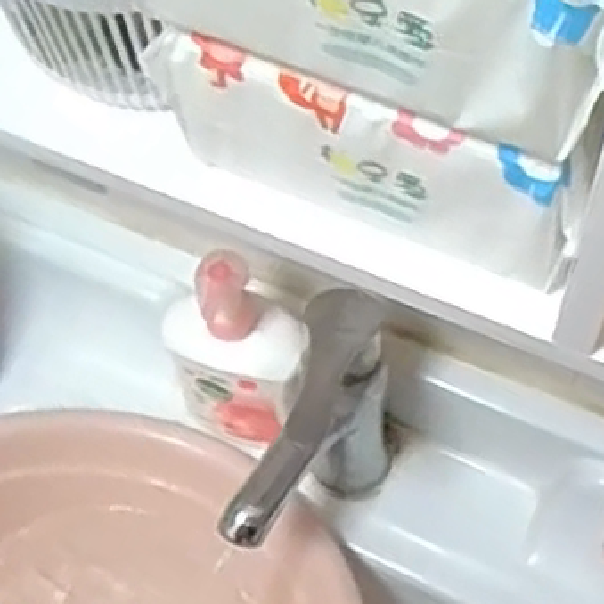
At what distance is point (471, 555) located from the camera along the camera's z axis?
75.0 centimetres

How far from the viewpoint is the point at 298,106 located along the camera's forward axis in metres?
0.38

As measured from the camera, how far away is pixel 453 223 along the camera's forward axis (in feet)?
1.30

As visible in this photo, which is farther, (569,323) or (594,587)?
(594,587)

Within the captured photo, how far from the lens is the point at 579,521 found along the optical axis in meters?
0.72

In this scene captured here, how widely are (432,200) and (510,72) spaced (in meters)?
0.09

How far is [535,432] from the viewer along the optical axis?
0.73 meters

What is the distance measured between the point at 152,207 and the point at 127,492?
21.4 centimetres

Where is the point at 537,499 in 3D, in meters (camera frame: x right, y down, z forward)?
(0.156, 0.131, 0.735)

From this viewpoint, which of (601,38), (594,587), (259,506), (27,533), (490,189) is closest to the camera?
(601,38)

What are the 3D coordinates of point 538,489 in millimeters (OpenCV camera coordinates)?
(157, 124, 734)

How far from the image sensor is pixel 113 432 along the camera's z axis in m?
0.77

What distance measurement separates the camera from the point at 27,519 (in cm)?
80.6

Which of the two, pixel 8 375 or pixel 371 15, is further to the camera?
pixel 8 375

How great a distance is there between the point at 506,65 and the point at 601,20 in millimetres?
28

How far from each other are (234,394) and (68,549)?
0.21 metres

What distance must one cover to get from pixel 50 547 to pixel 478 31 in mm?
616

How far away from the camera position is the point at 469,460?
2.457 feet

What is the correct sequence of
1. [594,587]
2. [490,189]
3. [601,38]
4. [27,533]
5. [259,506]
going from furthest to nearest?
[27,533]
[594,587]
[259,506]
[490,189]
[601,38]

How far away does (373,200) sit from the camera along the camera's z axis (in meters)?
0.41

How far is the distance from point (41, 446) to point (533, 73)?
53.7 centimetres

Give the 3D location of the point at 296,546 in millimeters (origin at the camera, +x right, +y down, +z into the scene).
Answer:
(-3, 161, 736)
